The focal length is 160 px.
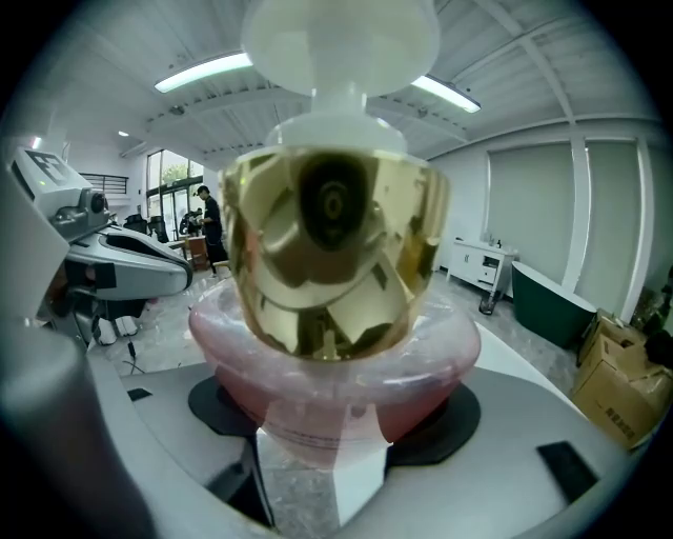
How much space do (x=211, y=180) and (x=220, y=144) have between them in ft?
6.94

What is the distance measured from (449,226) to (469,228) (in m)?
0.50

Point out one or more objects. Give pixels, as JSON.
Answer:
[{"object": "pink pump bottle", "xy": [334, 384]}]

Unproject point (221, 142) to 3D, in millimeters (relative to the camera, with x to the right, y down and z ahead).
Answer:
(-2526, -2770, 2482)

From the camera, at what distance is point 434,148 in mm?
2711

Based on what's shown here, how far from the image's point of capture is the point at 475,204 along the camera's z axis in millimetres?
2233

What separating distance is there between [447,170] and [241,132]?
14.244 ft

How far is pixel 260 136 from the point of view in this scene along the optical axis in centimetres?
258.5

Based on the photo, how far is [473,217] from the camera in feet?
7.63

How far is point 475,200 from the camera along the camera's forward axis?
7.273 ft

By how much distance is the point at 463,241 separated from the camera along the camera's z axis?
2196 mm

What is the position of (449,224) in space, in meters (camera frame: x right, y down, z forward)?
(2.392, -0.931, 2.892)

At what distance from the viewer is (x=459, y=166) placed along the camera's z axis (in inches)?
94.90

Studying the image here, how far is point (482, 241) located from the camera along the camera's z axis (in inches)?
87.10
